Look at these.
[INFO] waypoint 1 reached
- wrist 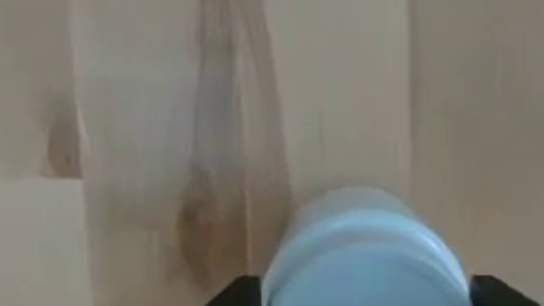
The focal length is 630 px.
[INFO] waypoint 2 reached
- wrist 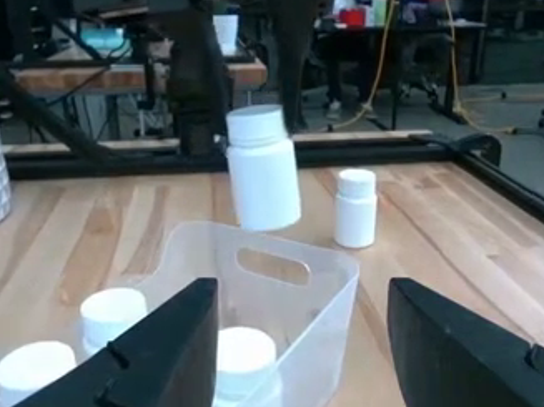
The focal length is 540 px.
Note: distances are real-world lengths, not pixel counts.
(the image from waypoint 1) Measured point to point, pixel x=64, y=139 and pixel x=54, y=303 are 2 inches apart.
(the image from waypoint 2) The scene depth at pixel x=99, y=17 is 13 inches.
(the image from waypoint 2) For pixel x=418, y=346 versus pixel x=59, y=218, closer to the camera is pixel x=418, y=346.
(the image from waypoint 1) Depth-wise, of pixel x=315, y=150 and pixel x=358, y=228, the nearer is pixel x=358, y=228.
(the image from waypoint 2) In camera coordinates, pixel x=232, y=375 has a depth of 10 inches.
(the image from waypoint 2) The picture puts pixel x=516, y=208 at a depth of 25 inches.
